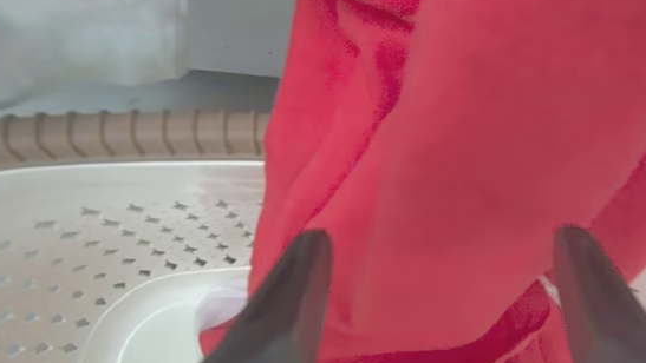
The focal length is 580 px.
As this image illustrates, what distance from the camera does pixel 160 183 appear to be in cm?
18.1

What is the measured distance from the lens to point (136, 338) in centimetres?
27.8

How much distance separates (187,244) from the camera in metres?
0.246

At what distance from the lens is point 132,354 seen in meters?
0.277

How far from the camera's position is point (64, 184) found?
0.582 ft

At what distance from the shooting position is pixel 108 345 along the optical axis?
0.272 m

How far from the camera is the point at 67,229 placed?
0.204 metres

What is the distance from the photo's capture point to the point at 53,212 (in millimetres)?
192
